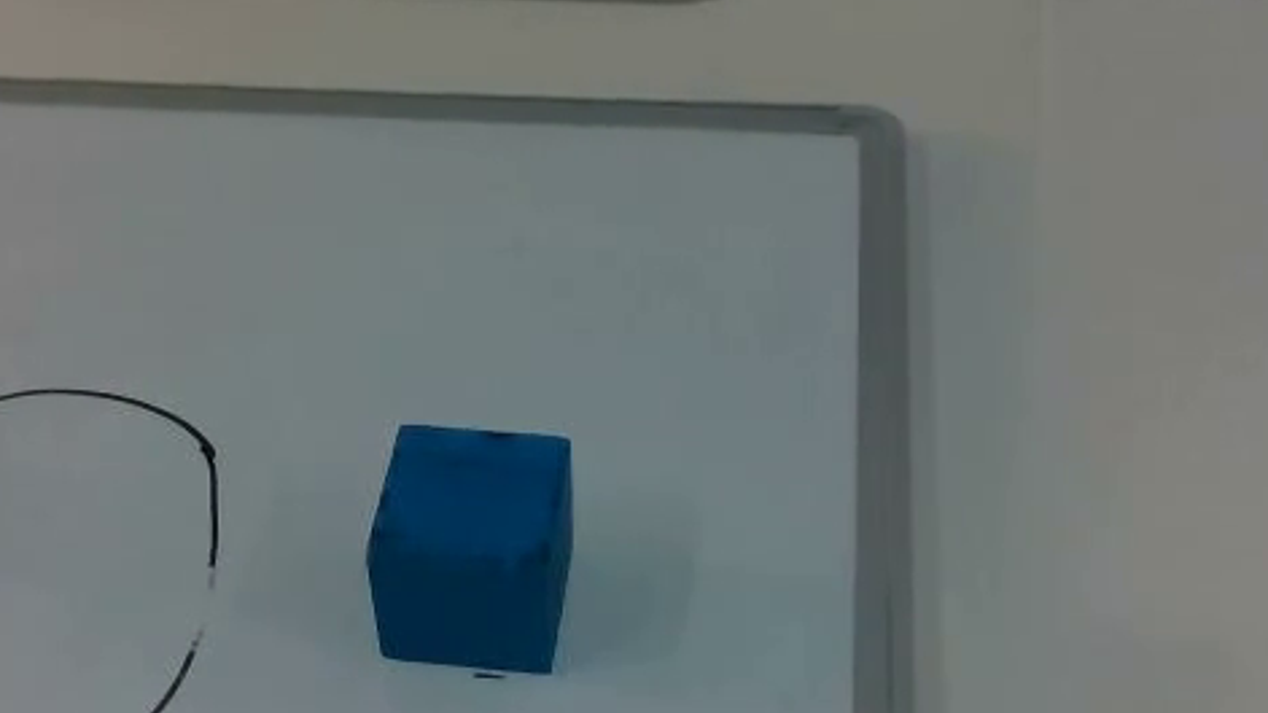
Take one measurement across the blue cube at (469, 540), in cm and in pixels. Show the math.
True size ~ 6.9 cm
Opposite edges: (460, 667), (478, 431)
Size in pixels = sqrt((478 - 460)**2 + (667 - 431)**2) = 237 px
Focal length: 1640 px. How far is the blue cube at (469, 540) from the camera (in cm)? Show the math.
Distance from the camera = focal length * true size / size in pixels = 1640 * 6.9 / 237 = 47.7 cm
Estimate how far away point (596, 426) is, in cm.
54.4
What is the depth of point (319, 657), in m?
0.488
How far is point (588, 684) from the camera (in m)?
0.477
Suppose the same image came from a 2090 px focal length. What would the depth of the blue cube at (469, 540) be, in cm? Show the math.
Distance from the camera = focal length * true size / size in pixels = 2090 * 6.9 / 237 = 60.8 cm
